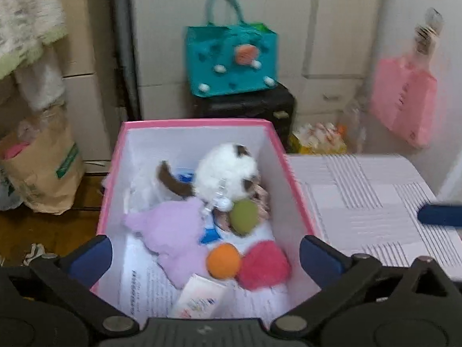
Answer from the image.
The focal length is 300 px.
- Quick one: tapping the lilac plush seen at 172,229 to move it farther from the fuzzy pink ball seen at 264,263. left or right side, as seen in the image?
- right
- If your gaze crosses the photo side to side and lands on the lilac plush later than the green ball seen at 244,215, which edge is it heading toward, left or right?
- left
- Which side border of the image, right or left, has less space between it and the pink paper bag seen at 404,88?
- right
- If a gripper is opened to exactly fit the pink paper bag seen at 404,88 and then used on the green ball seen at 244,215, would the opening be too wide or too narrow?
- too wide
